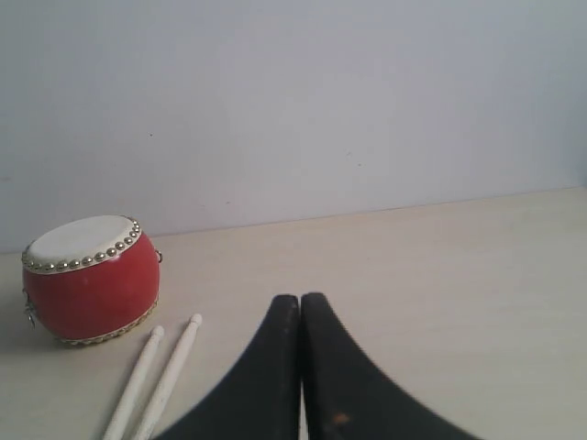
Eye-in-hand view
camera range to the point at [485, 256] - 55.3 cm
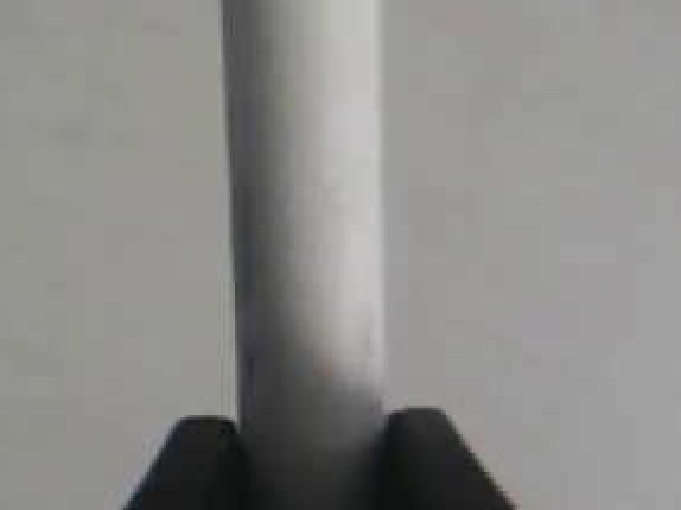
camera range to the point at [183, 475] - 10.3 cm
